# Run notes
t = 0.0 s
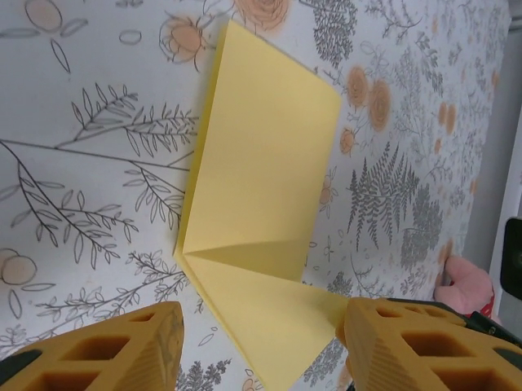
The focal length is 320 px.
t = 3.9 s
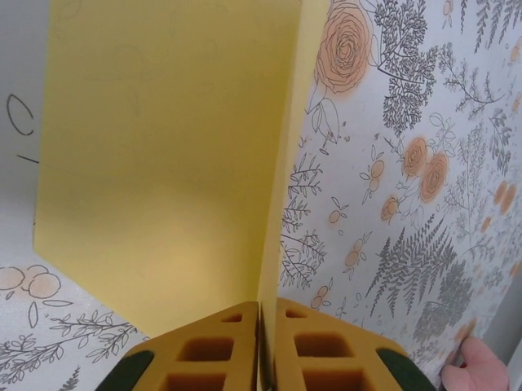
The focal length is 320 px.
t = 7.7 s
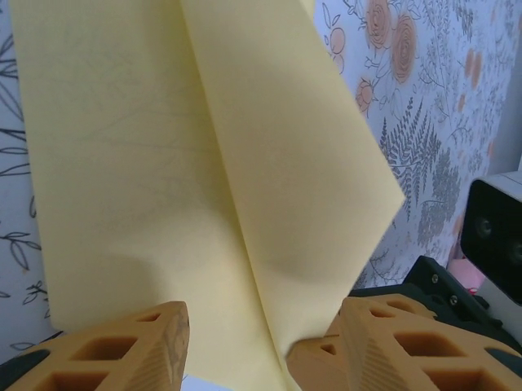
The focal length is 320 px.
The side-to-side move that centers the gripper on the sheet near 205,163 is 19 mm left.
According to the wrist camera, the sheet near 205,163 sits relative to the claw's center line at 36 mm up.
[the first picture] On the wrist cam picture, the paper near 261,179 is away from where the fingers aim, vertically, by 9 mm up.
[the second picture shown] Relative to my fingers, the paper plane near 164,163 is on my left.
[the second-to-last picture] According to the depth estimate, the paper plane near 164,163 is 115 mm from the camera.
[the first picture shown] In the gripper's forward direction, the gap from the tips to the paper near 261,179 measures 82 mm.
